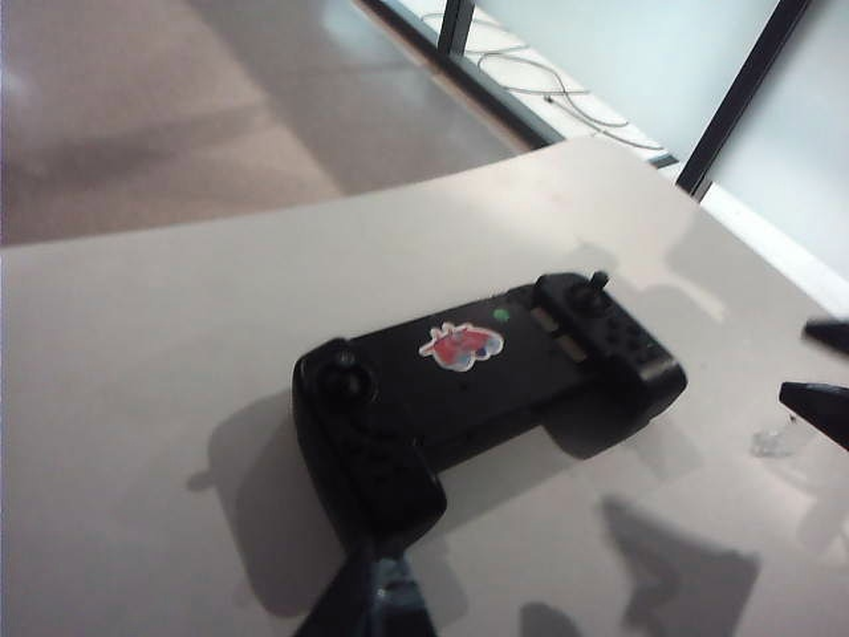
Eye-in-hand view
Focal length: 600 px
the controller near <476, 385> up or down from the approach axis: down
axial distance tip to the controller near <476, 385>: 21 cm
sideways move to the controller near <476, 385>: 3 cm right
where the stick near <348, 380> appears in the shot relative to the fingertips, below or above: above
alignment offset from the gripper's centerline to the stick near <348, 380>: 4 cm left, then 9 cm down
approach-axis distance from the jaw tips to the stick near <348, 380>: 18 cm
